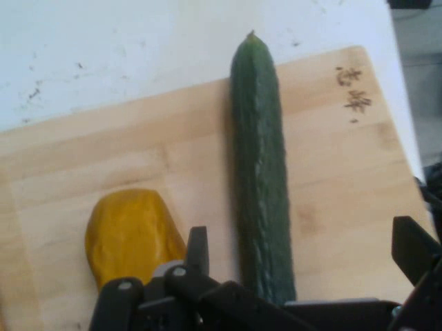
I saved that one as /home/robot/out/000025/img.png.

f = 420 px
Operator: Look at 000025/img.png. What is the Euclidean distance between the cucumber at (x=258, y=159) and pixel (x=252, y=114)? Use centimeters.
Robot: 3.3
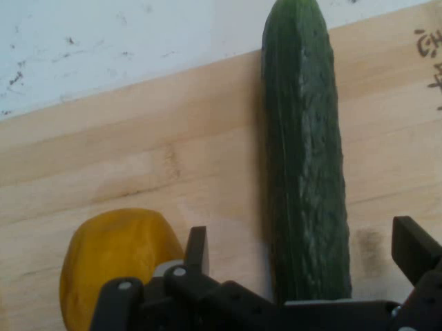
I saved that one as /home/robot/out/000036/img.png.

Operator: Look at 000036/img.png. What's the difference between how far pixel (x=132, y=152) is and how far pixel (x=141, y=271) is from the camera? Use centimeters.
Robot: 6.9
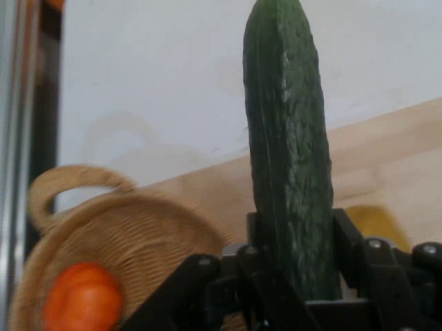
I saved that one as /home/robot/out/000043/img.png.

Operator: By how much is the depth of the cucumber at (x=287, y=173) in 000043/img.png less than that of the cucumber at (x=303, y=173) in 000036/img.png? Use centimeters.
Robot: 3.9
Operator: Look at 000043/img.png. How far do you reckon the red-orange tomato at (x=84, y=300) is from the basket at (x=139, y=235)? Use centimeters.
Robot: 7.8
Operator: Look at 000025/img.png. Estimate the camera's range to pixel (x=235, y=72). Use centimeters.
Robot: 30.9
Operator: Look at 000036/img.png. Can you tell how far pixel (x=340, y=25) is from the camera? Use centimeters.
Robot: 24.9
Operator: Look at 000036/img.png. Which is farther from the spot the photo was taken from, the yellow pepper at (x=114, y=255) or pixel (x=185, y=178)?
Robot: pixel (x=185, y=178)
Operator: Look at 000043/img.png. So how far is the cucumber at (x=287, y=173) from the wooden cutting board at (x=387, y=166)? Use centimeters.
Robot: 26.2
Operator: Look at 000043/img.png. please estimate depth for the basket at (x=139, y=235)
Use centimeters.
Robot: 42.9
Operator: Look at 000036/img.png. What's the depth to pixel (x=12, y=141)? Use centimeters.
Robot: 26.3
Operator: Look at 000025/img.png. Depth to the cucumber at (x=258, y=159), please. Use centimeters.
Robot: 28.7
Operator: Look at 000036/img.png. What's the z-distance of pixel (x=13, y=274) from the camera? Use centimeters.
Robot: 24.3
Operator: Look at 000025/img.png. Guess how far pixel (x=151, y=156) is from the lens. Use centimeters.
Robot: 33.0
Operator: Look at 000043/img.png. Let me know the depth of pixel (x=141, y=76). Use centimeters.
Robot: 50.3
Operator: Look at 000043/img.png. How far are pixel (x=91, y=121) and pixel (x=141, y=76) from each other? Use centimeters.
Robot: 8.3
